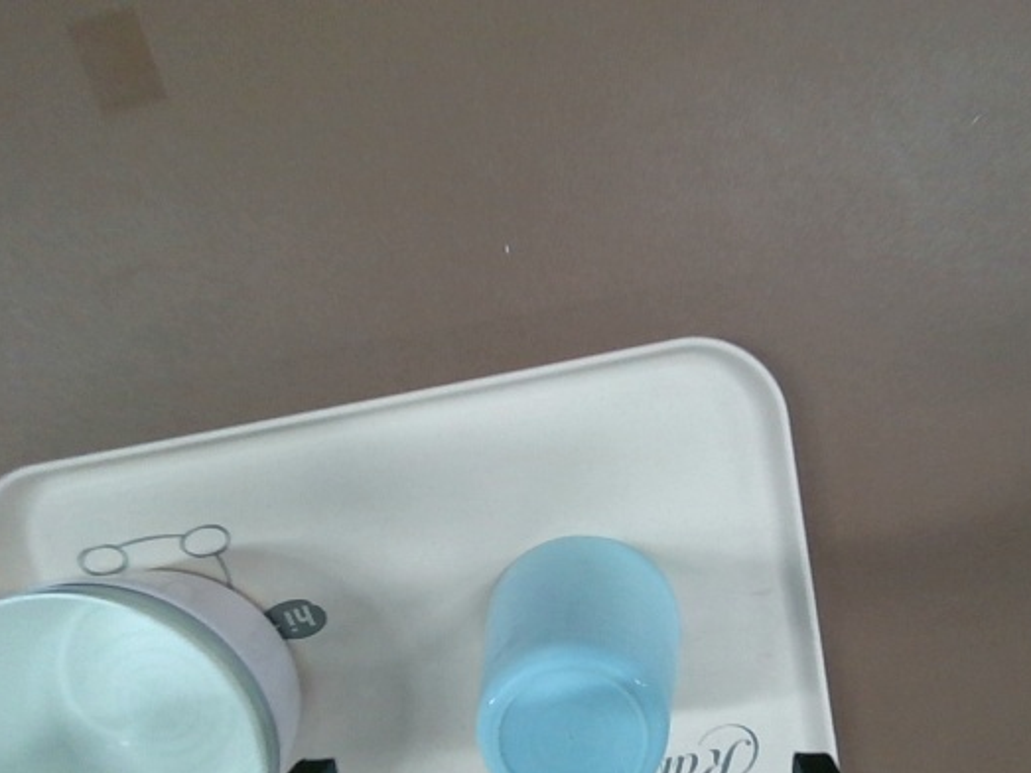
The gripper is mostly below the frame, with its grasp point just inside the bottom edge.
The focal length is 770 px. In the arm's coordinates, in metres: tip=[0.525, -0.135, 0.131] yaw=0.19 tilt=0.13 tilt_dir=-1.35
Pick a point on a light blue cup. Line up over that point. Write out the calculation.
Light blue cup: at (576, 691)
Where the gripper would land: (577, 681)
Error right in the image ≈ 0.000 m
Error up in the image ≈ -0.003 m
Image right, in the arm's axes = (cos(yaw), sin(yaw)) = (cos(0.19), sin(0.19)) = (0.982, 0.189)
Image up, in the arm's axes = (-sin(yaw), cos(yaw)) = (-0.189, 0.982)
Move = error right × image right + error up × image up = 0.000 × (0.982, 0.189) + (-0.003) × (-0.189, 0.982) = (0.001, -0.003) m
Goal = tip + move = (0.525, -0.135) + (0.001, -0.003) = (0.526, -0.138) m
Distance to move = √(0.001² + (-0.003)²) = 0.003 m
Lined up to begin with (within 0.02 m)? 0.003 < 0.02, so yes
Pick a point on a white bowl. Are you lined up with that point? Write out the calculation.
White bowl: at (109, 691)
Where the gripper would land: (577, 681)
Error right in the image ≈ -0.182 m
Error up in the image ≈ -0.039 m
Image right, in the arm's axes = (cos(yaw), sin(yaw)) = (cos(0.19), sin(0.19)) = (0.982, 0.189)
Image up, in the arm's axes = (-sin(yaw), cos(yaw)) = (-0.189, 0.982)
Move = error right × image right + error up × image up = -0.182 × (0.982, 0.189) + (-0.039) × (-0.189, 0.982) = (-0.171, -0.073) m
Goal = tip + move = (0.525, -0.135) + (-0.171, -0.073) = (0.354, -0.208) m
Distance to move = √((-0.171)² + (-0.073)²) = 0.186 m
Lined up (within 0.02 m)? 0.186 ≥ 0.02, so no
